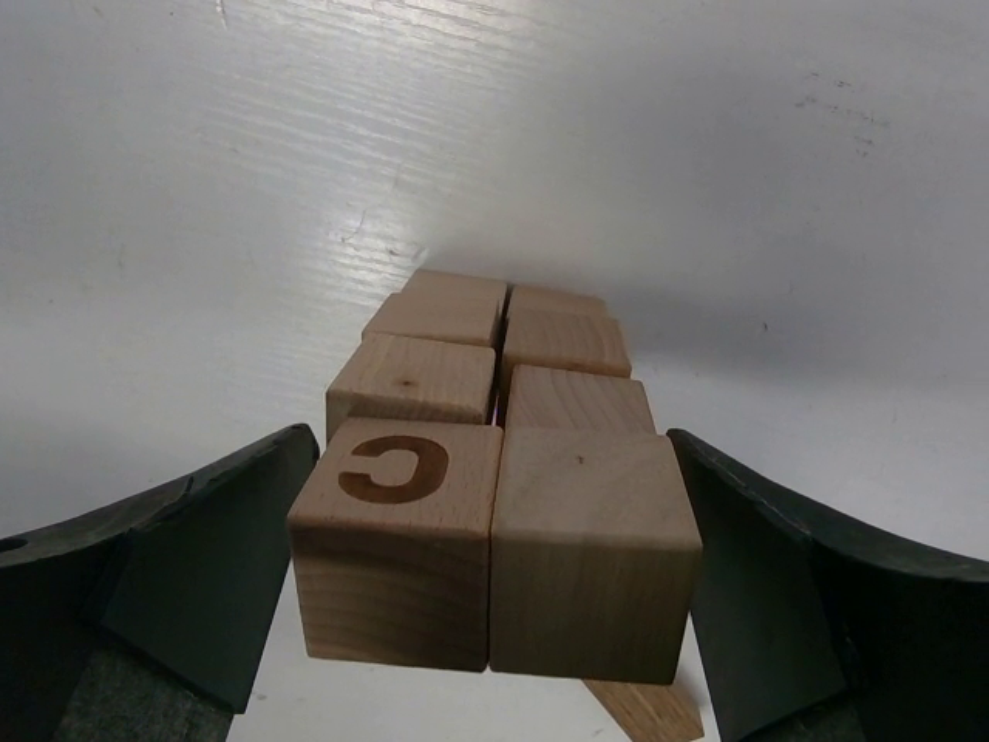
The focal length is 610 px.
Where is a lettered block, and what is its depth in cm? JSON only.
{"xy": [595, 540], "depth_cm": 8.6}
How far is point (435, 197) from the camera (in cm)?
18.3
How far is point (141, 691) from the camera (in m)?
0.083
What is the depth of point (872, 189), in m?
0.173
